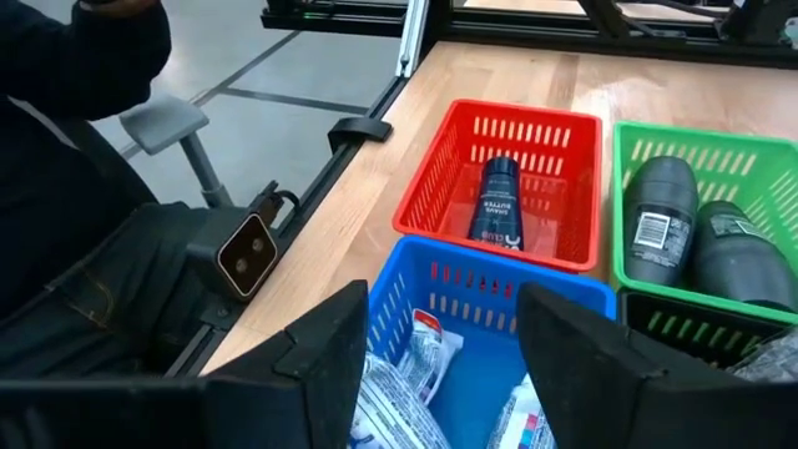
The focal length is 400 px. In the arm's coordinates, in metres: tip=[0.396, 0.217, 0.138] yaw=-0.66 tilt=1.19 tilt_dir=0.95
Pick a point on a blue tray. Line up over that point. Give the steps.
Blue tray: at (453, 281)
Spot straight below the gripper: below the picture
Gap right in the picture ≈ 0.010 m
Gap up in the picture ≈ 0.082 m
Picture right, in the arm's axes = (cos(yaw), sin(yaw)) = (cos(-0.66), sin(-0.66)) = (0.790, -0.613)
Picture up, in the arm's axes = (-sin(yaw), cos(yaw)) = (0.613, 0.790)
Move = gap right × picture right + gap up × picture up = 0.010 × (0.790, -0.613) + 0.082 × (0.613, 0.790) = (0.058, 0.059) m
New position = tip + move = (0.396, 0.217) + (0.058, 0.059) = (0.454, 0.276) m
Length of the move = √(0.058² + 0.059²) = 0.083 m
Already lined up (within 0.02 m)? 0.083 ≥ 0.02, so no
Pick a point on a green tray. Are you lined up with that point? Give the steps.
Green tray: at (743, 166)
Spot straight below the gripper: below the picture
Gap right in the picture ≈ 0.220 m
Gap up in the picture ≈ 0.164 m
Picture right, in the arm's axes = (cos(yaw), sin(yaw)) = (cos(-0.66), sin(-0.66)) = (0.790, -0.613)
Picture up, in the arm's axes = (-sin(yaw), cos(yaw)) = (0.613, 0.790)
Move = gap right × picture right + gap up × picture up = 0.220 × (0.790, -0.613) + 0.164 × (0.613, 0.790) = (0.274, -0.005) m
New position = tip + move = (0.396, 0.217) + (0.274, -0.005) = (0.670, 0.212) m
Length of the move = √(0.274² + (-0.005)²) = 0.274 m
Lined up (within 0.02 m)? 0.274 ≥ 0.02, so no
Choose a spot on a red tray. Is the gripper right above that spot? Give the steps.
Red tray: at (546, 137)
Spot straight below the gripper: below the picture
Gap right in the picture ≈ 0.096 m
Gap up in the picture ≈ 0.214 m
Picture right, in the arm's axes = (cos(yaw), sin(yaw)) = (cos(-0.66), sin(-0.66)) = (0.790, -0.613)
Picture up, in the arm's axes = (-sin(yaw), cos(yaw)) = (0.613, 0.790)
Move = gap right × picture right + gap up × picture up = 0.096 × (0.790, -0.613) + 0.214 × (0.613, 0.790) = (0.207, 0.110) m
New position = tip + move = (0.396, 0.217) + (0.207, 0.110) = (0.603, 0.327) m
Length of the move = √(0.207² + 0.110²) = 0.234 m
Lined up (within 0.02 m)? 0.234 ≥ 0.02, so no
